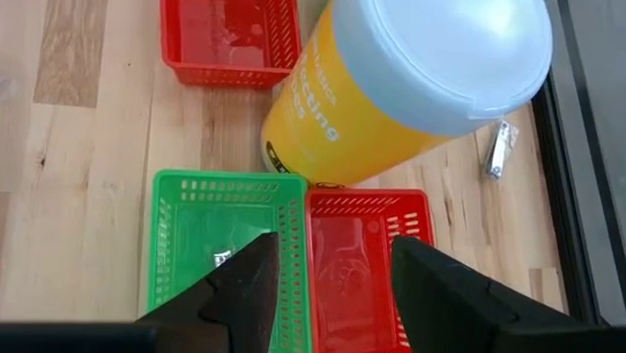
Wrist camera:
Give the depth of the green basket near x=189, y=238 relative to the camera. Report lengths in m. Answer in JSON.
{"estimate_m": 0.308}
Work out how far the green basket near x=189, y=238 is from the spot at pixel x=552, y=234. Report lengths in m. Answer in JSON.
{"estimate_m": 0.408}
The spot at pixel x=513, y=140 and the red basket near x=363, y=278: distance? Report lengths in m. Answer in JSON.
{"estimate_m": 0.261}
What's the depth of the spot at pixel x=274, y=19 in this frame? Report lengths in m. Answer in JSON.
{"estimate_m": 0.368}
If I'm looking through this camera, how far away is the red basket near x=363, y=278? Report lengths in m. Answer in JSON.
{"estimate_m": 0.352}
